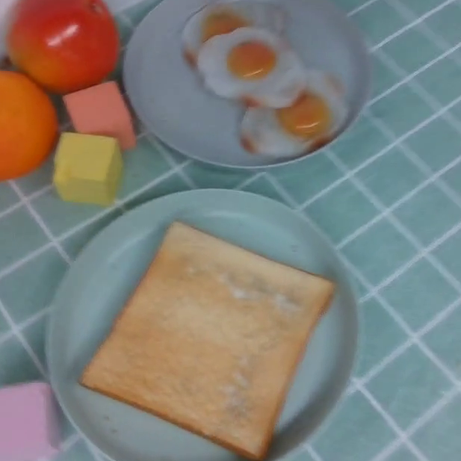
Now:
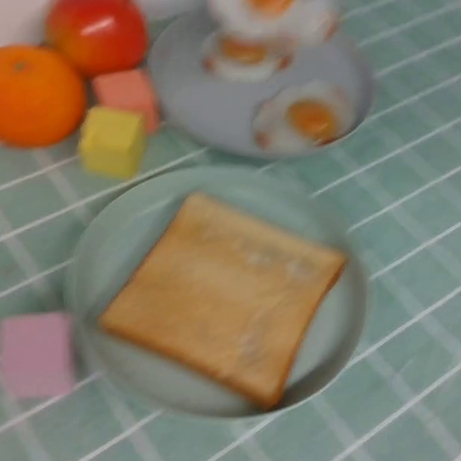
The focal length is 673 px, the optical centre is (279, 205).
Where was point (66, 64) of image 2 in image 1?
[31, 85]
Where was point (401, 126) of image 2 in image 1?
[395, 114]
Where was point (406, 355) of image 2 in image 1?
[398, 384]
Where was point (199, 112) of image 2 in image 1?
[177, 118]
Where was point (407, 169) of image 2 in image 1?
[401, 166]
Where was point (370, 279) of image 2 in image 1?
[362, 300]
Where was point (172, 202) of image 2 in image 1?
[153, 230]
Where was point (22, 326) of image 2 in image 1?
[3, 399]
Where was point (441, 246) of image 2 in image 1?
[437, 256]
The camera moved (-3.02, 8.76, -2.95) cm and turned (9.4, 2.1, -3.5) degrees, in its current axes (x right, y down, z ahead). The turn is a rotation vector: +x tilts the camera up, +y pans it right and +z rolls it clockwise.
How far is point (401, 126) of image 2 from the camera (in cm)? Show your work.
In image 1: (395, 114)
Lens distortion: small
Without the rotation = (395, 114) rotated by (-9.4, -2.1, 3.5) degrees = (371, 232)
Parallax in y = 232 - 126 = 106 px
Pixels from centre = 232 - 205 = 27 px
Depth = (focal length * move down - pixels from centre * move ahead) / parallax = (673 * 8.76 - 27 * (-2.95)) / 106 = (5895.48 - (-79.65)) / 106 = 5975.13 / 106 = 56.4 cm
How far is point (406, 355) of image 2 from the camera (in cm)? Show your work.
In image 1: (398, 384)
Lens distortion: small
Without the rotation = (398, 384) rotated by (-9.4, -2.1, 3.5) degrees = (364, 514)
Parallax in y = 514 - 355 = 159 px
Pixels from centre = 514 - 205 = 309 px
Depth = (focal length * move down - pixels from centre * move ahead) / parallax = (673 * 8.76 - 309 * (-2.95)) / 159 = (5895.48 - (-911.55)) / 159 = 6807.03 / 159 = 42.8 cm
